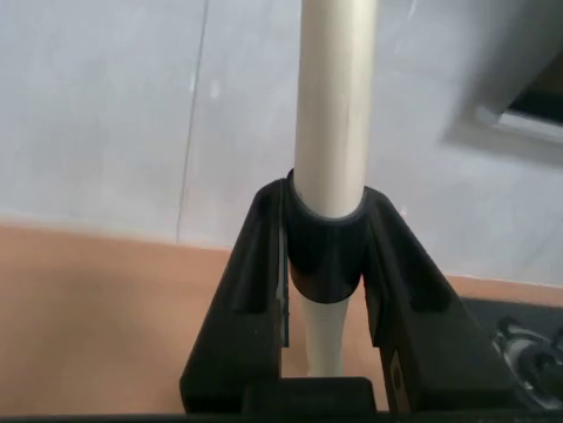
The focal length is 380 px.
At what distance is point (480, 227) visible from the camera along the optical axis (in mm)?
819

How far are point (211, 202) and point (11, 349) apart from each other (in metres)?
0.348

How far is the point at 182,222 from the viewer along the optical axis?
0.699 meters

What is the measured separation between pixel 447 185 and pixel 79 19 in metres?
0.660

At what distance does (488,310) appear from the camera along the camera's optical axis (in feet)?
2.603

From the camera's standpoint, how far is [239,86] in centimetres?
57.5

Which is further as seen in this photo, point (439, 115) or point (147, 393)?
point (439, 115)

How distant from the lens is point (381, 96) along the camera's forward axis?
61.4 cm

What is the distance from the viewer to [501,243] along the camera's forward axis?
86.3 centimetres

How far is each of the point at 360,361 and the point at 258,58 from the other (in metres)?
0.472

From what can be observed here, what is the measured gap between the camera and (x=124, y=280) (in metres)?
0.615

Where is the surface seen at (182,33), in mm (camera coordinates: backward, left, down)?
(-525, 134, -241)

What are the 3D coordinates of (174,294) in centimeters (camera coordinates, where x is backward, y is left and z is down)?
(-61.9, 17.1, 13.2)

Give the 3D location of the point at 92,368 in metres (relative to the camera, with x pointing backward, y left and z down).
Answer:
(-0.485, 0.238, 0.197)

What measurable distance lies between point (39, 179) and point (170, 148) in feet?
0.698

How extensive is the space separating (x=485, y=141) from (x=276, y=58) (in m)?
0.417

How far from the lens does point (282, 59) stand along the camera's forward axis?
1.844ft

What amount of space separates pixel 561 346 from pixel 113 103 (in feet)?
3.185

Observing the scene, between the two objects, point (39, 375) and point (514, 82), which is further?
point (514, 82)

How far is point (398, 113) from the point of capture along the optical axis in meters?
0.636

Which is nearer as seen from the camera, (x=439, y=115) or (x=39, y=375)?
(x=39, y=375)
